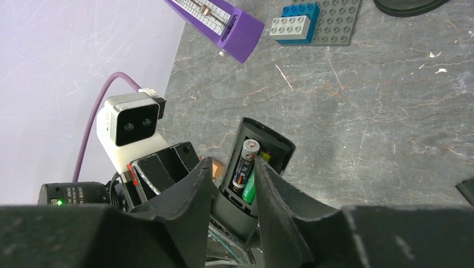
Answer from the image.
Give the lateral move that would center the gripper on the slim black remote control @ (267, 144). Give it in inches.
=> Right by 0.8 inches
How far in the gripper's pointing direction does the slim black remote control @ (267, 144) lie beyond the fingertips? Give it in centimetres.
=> 0.7 centimetres
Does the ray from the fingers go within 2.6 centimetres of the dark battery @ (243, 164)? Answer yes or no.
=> Yes
